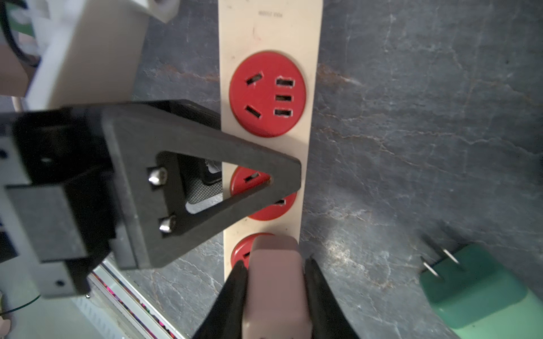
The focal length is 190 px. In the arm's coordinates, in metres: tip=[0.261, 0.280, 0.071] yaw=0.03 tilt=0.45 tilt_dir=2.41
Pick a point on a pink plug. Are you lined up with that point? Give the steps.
Pink plug: pixel (276, 289)
Spot straight below the gripper: (298, 221)
Gap right in the image: about 0.008 m, after correcting for the viewing angle (in raw pixels, the point is left of the landing spot)
Gap up in the image: about 0.010 m, after correcting for the viewing angle (in raw pixels, the point is below the landing spot)
Image right, in the arm's axes = (cos(yaw), sin(yaw)) = (cos(0.03), sin(0.03)) = (1.000, 0.030)
Image up, in the arm's axes = (-sin(yaw), cos(yaw)) = (-0.030, 1.000)
Move = gap right * image right + gap up * image up = 0.008 * (1.000, 0.030) + 0.010 * (-0.030, 1.000) = (0.008, 0.010) m
Target = tip + move = (0.261, 0.280) + (0.008, 0.010) = (0.269, 0.290) m
Distance to move = sqrt(0.008^2 + 0.010^2) = 0.013 m
Lined up (within 0.02 m)? 0.013 < 0.02, so yes
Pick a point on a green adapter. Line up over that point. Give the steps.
Green adapter: pixel (476, 294)
Spot straight below the gripper: (298, 221)
Gap right in the image: about 0.098 m
Gap up in the image: about -0.011 m
Image right, in the arm's axes = (cos(yaw), sin(yaw)) = (cos(0.03), sin(0.03)) = (1.000, 0.030)
Image up, in the arm's axes = (-sin(yaw), cos(yaw)) = (-0.030, 1.000)
Move = gap right * image right + gap up * image up = 0.098 * (1.000, 0.030) + (-0.011) * (-0.030, 1.000) = (0.098, -0.008) m
Target = tip + move = (0.261, 0.280) + (0.098, -0.008) = (0.359, 0.272) m
Distance to move = sqrt(0.098^2 + (-0.008)^2) = 0.098 m
Lined up already (within 0.02 m)? 0.098 >= 0.02, so no
